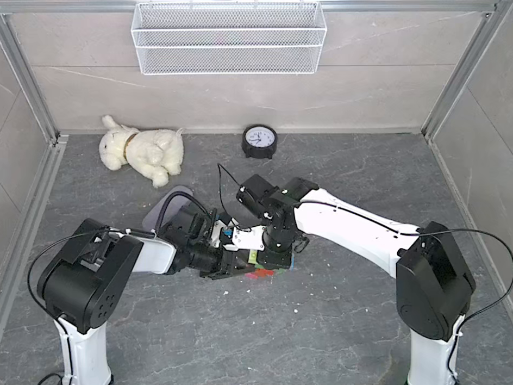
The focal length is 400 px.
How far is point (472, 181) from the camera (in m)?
1.098
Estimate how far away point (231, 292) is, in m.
0.910
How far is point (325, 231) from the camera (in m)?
0.601
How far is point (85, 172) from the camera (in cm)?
113.8
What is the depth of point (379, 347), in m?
0.834
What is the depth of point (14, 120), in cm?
104.1
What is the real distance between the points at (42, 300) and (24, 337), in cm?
42.2
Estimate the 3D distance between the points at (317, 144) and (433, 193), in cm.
34.2
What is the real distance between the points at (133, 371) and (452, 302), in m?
0.613
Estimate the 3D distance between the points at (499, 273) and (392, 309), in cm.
33.2
